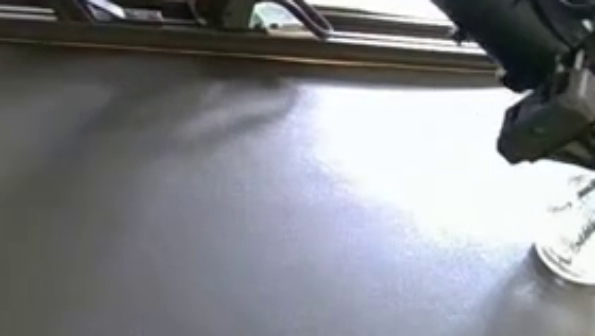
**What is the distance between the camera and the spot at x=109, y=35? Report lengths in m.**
Approximately 0.593 meters

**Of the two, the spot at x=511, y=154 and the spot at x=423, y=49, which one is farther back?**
The spot at x=423, y=49

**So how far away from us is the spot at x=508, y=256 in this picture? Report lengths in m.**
Approximately 0.539 meters

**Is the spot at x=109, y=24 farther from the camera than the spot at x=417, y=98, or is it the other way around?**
The spot at x=417, y=98

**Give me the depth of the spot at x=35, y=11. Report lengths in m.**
Approximately 0.578 meters

